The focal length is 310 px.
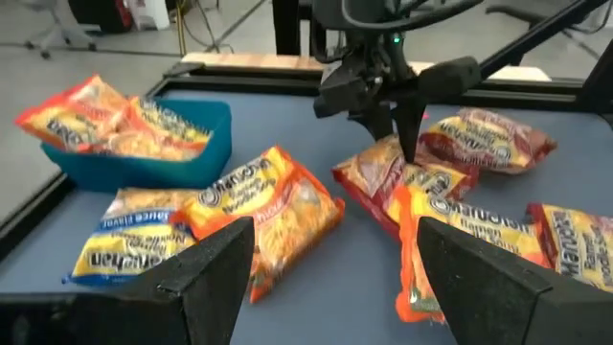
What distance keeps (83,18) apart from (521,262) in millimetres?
4313

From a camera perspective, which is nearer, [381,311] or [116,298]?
[116,298]

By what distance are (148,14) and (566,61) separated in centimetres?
410.6

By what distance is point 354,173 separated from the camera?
0.353 m

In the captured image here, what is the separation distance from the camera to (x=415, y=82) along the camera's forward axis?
0.314 meters

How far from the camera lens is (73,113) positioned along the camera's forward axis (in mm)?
347

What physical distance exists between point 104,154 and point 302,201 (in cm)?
21.3

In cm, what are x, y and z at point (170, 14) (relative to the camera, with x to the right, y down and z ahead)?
(-159.1, -183.7, 351.5)

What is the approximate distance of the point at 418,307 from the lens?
0.739 feet

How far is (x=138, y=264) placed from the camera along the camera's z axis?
0.887ft

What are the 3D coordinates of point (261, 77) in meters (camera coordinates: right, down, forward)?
(-0.092, -0.188, 0.593)

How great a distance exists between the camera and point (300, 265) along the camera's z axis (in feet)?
0.976

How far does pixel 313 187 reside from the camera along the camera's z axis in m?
0.336

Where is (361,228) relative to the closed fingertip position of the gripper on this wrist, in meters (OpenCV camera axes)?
(0.046, 0.037, 0.221)

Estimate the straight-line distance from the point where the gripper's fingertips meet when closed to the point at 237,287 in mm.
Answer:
40

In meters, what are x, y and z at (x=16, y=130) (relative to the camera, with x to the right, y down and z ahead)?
(-1.888, -0.289, 1.984)

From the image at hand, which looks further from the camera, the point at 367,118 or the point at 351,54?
the point at 367,118

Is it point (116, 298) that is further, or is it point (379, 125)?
point (379, 125)

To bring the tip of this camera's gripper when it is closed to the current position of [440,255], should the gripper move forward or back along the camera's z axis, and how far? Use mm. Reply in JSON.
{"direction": "back", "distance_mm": 19}

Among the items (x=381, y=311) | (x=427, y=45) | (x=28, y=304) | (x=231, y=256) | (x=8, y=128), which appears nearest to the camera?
(x=28, y=304)

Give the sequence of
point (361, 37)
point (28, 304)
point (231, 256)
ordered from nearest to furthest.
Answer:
1. point (28, 304)
2. point (231, 256)
3. point (361, 37)

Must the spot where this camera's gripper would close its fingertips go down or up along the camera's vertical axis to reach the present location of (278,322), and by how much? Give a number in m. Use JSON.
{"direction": "down", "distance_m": 0.103}

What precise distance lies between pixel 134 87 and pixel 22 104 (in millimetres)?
757

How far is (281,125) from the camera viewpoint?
0.484 meters

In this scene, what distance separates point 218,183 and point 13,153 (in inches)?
88.05

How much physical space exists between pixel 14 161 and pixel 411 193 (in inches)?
90.67

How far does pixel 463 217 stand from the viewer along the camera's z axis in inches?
10.99
